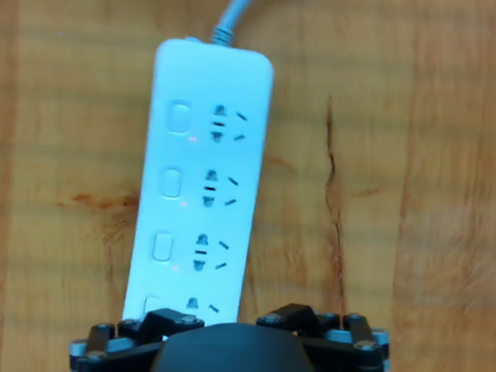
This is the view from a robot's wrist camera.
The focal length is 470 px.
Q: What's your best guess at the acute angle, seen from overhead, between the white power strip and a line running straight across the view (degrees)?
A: Approx. 82°.
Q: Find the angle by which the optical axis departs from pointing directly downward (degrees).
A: Approx. 7°.
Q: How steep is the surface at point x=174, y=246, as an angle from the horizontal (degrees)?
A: Approx. 1°.
